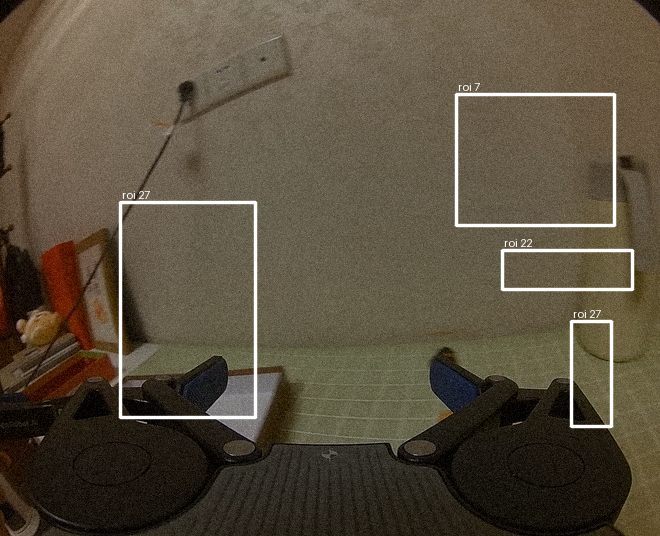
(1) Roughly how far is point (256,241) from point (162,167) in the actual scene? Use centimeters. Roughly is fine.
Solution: 29 cm.
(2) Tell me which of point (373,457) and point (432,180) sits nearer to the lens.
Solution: Point (373,457).
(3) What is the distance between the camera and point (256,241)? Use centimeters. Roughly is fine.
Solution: 55 cm.
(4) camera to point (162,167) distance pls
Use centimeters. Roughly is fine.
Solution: 57 cm.
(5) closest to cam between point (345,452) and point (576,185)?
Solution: Point (345,452).
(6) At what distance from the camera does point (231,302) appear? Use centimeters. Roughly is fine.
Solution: 62 cm.
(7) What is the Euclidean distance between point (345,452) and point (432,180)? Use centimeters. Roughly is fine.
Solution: 44 cm.
